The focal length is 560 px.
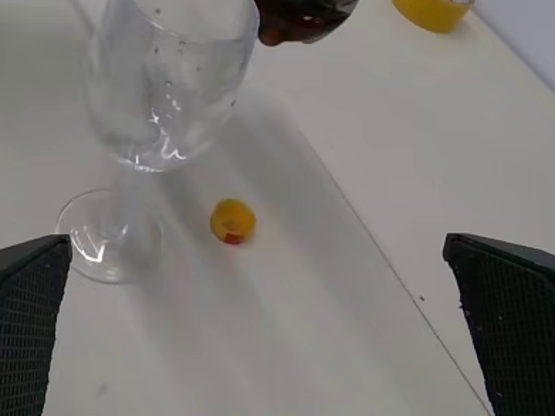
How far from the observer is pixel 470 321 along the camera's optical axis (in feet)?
0.339

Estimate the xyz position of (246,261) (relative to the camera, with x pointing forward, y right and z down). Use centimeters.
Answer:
(37.2, -2.1, 3.5)

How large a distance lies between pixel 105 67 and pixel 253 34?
6.3 cm

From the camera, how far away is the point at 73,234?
1.071ft

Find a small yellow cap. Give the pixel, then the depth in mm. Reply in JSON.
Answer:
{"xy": [233, 225], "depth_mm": 370}

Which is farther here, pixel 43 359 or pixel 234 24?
pixel 234 24

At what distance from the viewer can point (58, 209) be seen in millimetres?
334

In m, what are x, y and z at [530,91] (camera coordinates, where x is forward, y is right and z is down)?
(0.701, 0.295, -0.138)

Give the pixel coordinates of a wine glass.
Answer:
[166,70]

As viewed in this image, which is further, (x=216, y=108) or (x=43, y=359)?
(x=216, y=108)

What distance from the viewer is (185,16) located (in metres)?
0.245

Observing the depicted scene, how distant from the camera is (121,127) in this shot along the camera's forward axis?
238 millimetres

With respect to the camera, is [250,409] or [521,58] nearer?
[250,409]

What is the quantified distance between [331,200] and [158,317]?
177mm

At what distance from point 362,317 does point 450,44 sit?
1.412 feet

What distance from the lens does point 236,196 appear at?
0.402 meters

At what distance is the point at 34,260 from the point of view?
0.084m

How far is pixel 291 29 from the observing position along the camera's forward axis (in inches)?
12.12

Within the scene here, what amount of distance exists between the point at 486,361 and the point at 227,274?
271 millimetres
